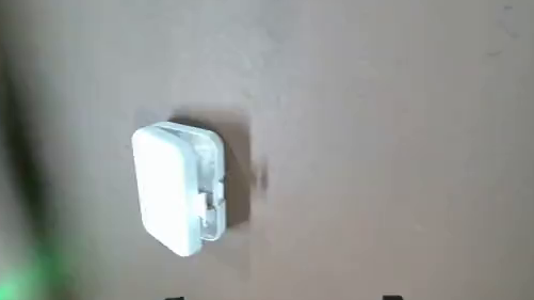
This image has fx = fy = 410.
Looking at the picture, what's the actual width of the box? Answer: 7.7 cm
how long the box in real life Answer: 11.8 cm
